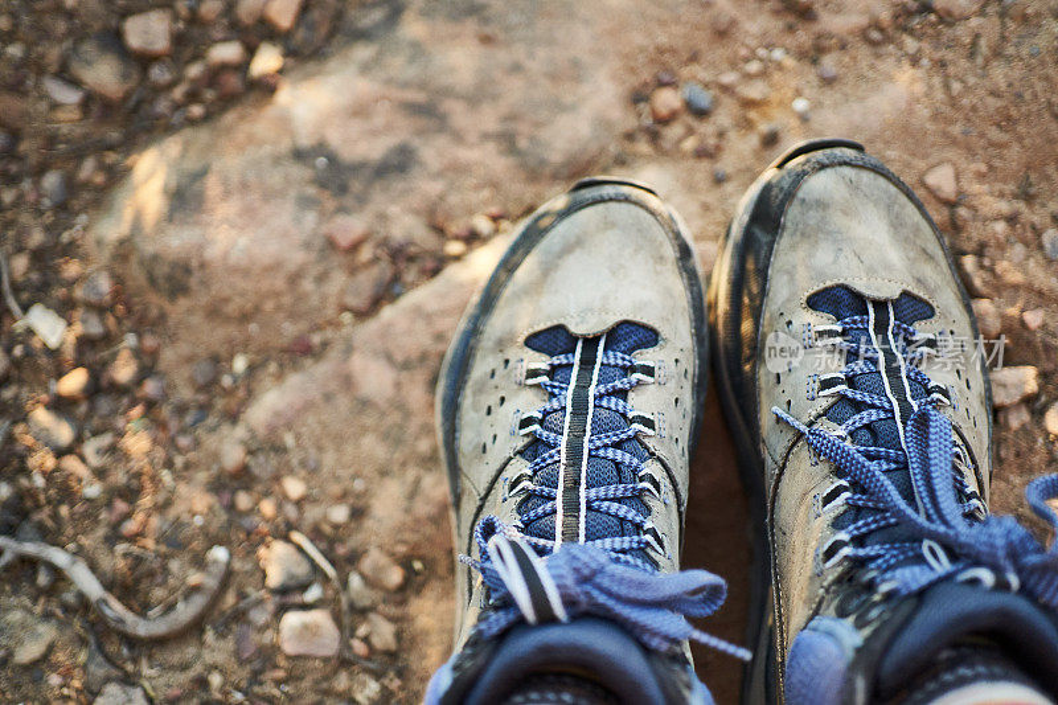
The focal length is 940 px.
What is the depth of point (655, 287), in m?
0.405
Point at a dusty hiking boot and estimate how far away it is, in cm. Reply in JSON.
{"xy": [577, 460], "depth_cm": 35.6}
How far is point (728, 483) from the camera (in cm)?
41.1
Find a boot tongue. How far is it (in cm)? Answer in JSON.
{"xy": [874, 386], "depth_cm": 36.3}
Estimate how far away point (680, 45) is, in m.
0.433
